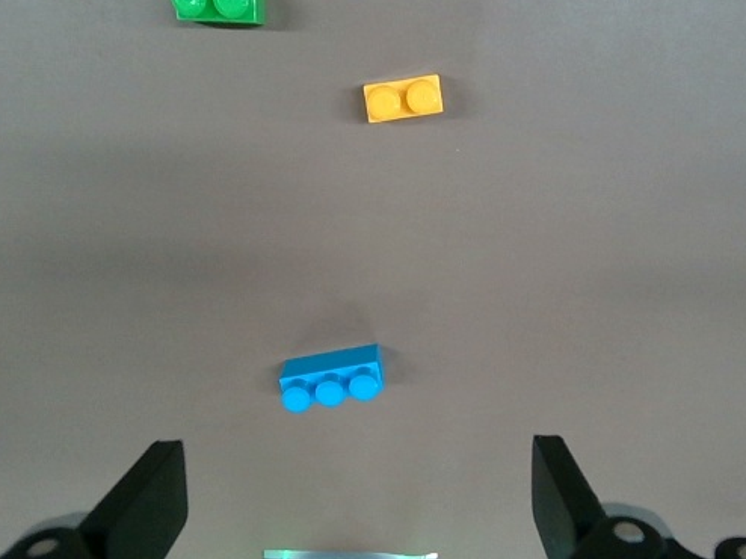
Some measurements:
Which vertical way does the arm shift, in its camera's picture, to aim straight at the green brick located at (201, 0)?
up

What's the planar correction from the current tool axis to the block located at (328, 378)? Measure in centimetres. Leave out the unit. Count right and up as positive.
-5.6, -11.1

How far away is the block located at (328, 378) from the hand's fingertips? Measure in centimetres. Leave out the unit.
39.0

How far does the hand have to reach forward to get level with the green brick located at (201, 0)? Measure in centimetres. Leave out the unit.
29.6

